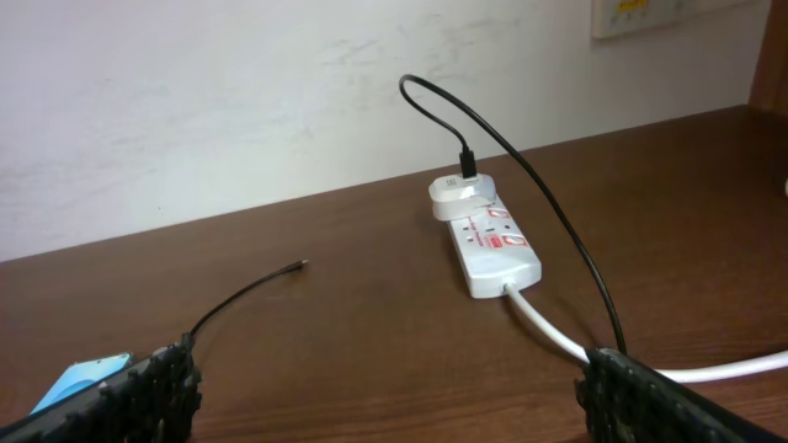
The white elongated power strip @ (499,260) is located 275mm from the end effector's fingertips.
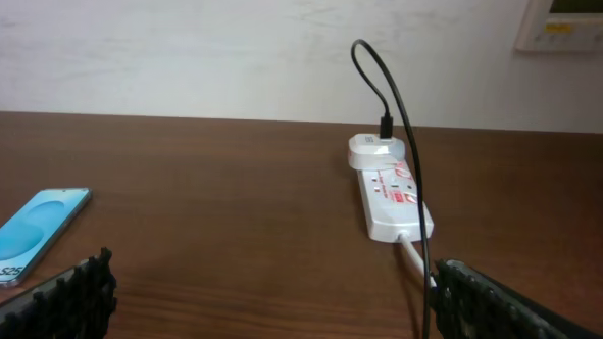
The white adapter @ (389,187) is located 324mm from the end effector's fingertips.
